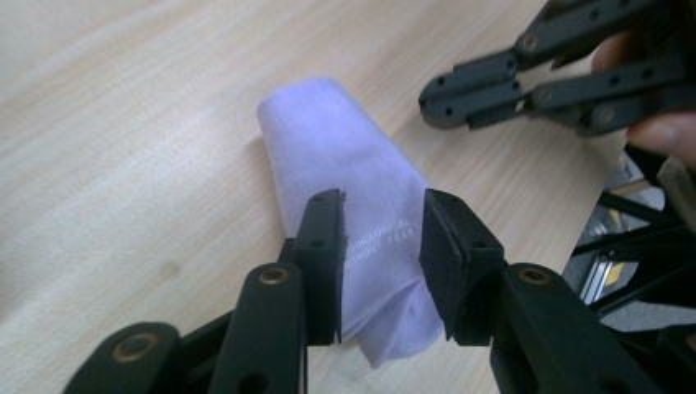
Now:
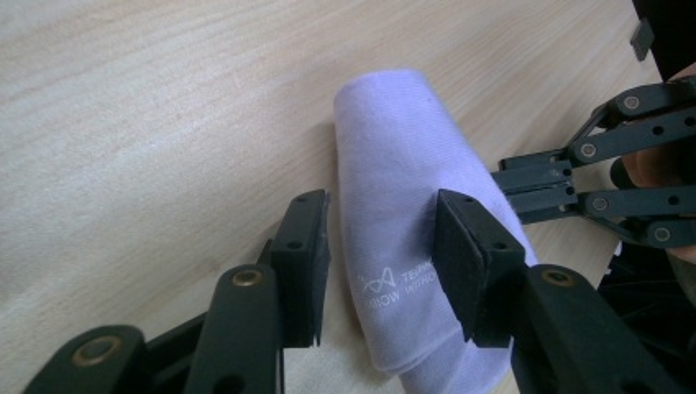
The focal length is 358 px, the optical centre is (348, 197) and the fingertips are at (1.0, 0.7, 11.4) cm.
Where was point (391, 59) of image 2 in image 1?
[320, 67]
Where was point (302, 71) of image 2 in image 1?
[235, 93]
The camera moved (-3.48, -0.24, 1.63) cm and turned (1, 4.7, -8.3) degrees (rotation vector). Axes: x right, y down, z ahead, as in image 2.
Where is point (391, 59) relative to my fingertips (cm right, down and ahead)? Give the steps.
Same point in image 1: (320, 67)
Lens distortion: small
With the camera's turn undone = (320, 67) rotated by (-1, -4.7, 8.3) degrees = (309, 68)
Disparity in x = 309 - 391 = -82 px
Pixels from centre = 309 - 348 = -39 px
Depth = (focal length * move right - pixels from centre * move ahead) / disparity = (358 * (-3.48) - (-39) * 1.63) / (-82) = (-1245.84 - (-63.57)) / (-82) = -1182.27 / (-82) = 14.4 cm
Right of the camera = (x - centre x) * depth / focal length = (391 - 348) * 14.4 / 358 = 1.7 cm
Down from the camera = (y - centre y) * depth / focal length = (59 - 197) * 14.4 / 358 = -5.6 cm
Offset = (right, down, depth) - fingertips = (1.7, -5.6, 14.4) - (1.0, 0.7, 11.4) = (0.7, -6.3, 3.0) cm
Between the fingers? no
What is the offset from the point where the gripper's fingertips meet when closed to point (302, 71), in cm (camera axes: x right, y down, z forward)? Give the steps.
Same point in image 1: (235, 93)
Lens distortion: small
With the camera's turn undone = (235, 93) rotated by (-1, -4.7, 8.3) degrees = (219, 79)
Disparity in x = 219 - 302 = -83 px
Pixels from centre = 219 - 348 = -129 px
Depth = (focal length * move right - pixels from centre * move ahead) / disparity = (358 * (-3.48) - (-129) * 1.63) / (-83) = (-1245.84 - (-210.27)) / (-83) = -1035.57 / (-83) = 12.5 cm
Right of the camera = (x - centre x) * depth / focal length = (302 - 348) * 12.5 / 358 = -1.6 cm
Down from the camera = (y - centre y) * depth / focal length = (71 - 197) * 12.5 / 358 = -4.4 cm
Offset = (right, down, depth) - fingertips = (-1.6, -4.4, 12.5) - (1.0, 0.7, 11.4) = (-2.6, -5.1, 1.1) cm
Between the fingers? no
